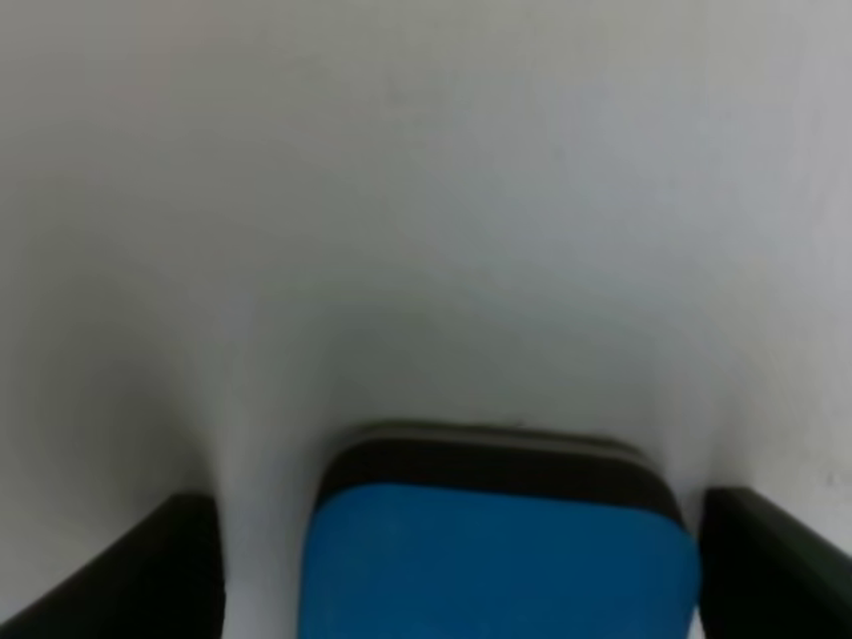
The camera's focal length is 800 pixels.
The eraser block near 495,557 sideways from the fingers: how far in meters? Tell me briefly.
Estimate: 0.004 m right.
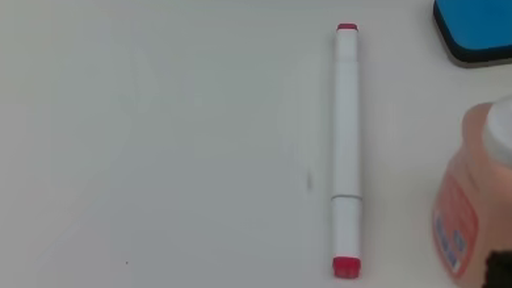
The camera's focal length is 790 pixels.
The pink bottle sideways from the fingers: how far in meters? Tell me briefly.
Estimate: 0.110 m right.
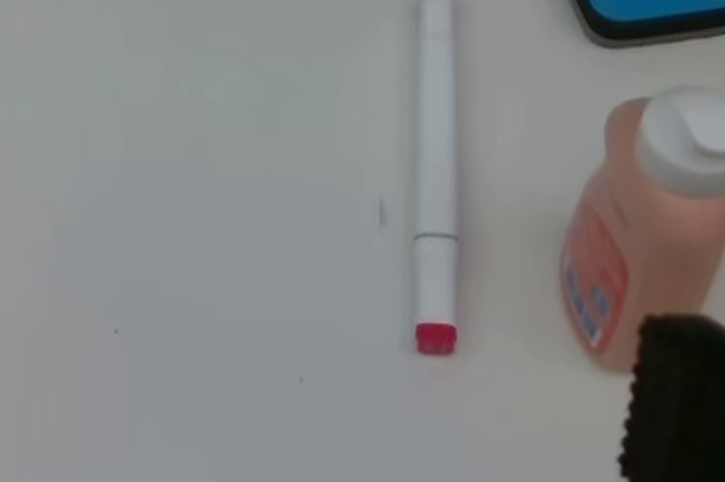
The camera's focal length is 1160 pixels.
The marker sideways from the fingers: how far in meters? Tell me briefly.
Estimate: 0.074 m right.
